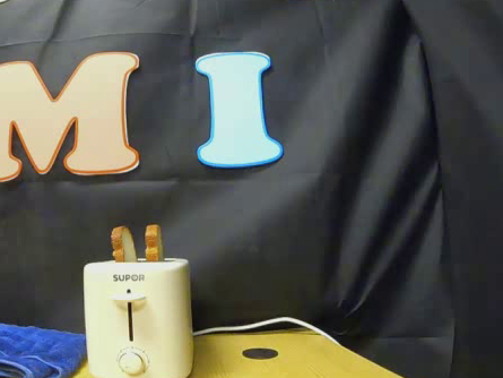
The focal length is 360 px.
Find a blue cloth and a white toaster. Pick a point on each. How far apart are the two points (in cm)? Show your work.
Blue cloth: at (2, 351), depth ≈ 44.6 cm
White toaster: at (138, 291), depth ≈ 42.2 cm
Difference across the image ≈ 24.7 cm
Depth difference = 44.6 − 42.2 = 2.4 cm
Total distance = √(difference across the image² + depth difference²) = √(24.7² + 2.4²) = 24.8 cm
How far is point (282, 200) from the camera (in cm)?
74.1
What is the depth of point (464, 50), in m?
0.621
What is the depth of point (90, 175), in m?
0.733
